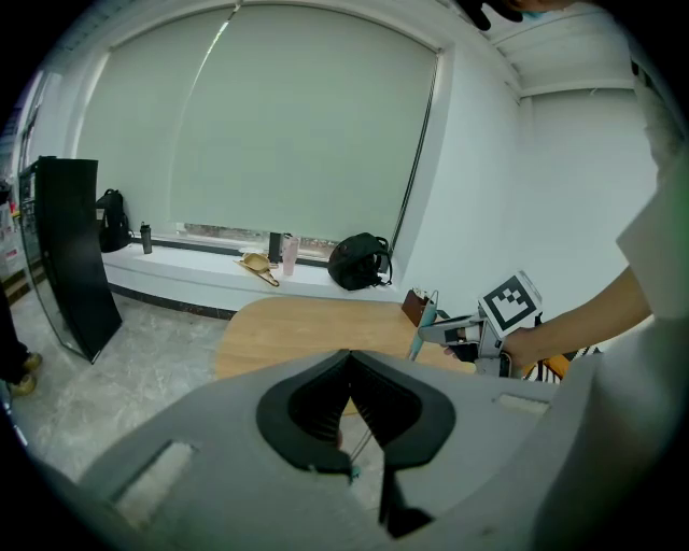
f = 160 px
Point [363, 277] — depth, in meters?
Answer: 1.015 m
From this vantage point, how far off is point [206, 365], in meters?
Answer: 0.660 m
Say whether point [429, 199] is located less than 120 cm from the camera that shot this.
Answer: Yep
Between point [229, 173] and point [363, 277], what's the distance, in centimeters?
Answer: 108.1 cm
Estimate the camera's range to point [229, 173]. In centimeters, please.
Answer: 79.9 cm
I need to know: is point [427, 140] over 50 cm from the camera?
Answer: Yep
